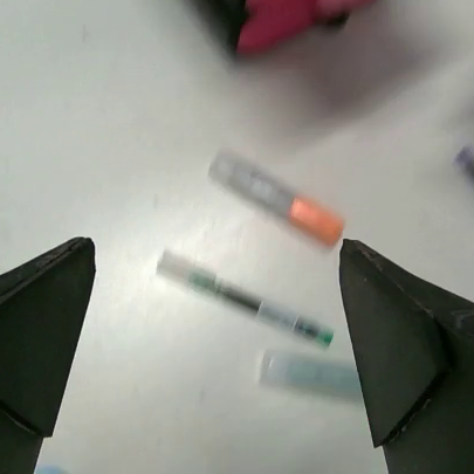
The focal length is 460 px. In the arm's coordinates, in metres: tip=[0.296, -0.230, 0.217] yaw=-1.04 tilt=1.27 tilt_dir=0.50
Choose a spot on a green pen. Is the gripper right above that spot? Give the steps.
Green pen: pixel (176, 268)
Going straight down, the gripper lands at: (199, 323)
Offset right in the image ≈ -0.019 m
Offset up in the image ≈ 0.041 m
Image right, in the arm's axes = (cos(yaw), sin(yaw)) = (cos(-1.04), sin(-1.04)) = (0.506, -0.862)
Image up, in the arm's axes = (-sin(yaw), cos(yaw)) = (0.862, 0.506)
Move = offset right × image right + offset up × image up = -0.019 × (0.506, -0.862) + 0.041 × (0.862, 0.506) = (0.026, 0.037) m
New position = tip + move = (0.296, -0.230) + (0.026, 0.037) = (0.322, -0.193) m
Length of the move = √(0.026² + 0.037²) = 0.045 m
Lined up (within 0.02 m)? 0.045 ≥ 0.02, so no
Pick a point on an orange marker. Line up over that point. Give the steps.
Orange marker: pixel (231, 170)
Going straight down, the gripper lands at: (199, 323)
Offset right in the image ≈ 0.022 m
Offset up in the image ≈ 0.125 m
Image right, in the arm's axes = (cos(yaw), sin(yaw)) = (cos(-1.04), sin(-1.04)) = (0.506, -0.862)
Image up, in the arm's axes = (-sin(yaw), cos(yaw)) = (0.862, 0.506)
Move = offset right × image right + offset up × image up = 0.022 × (0.506, -0.862) + 0.125 × (0.862, 0.506) = (0.119, 0.044) m
New position = tip + move = (0.296, -0.230) + (0.119, 0.044) = (0.415, -0.186) m
Length of the move = √(0.119² + 0.044²) = 0.127 m
Lined up to begin with (within 0.02 m)? 0.127 ≥ 0.02, so no
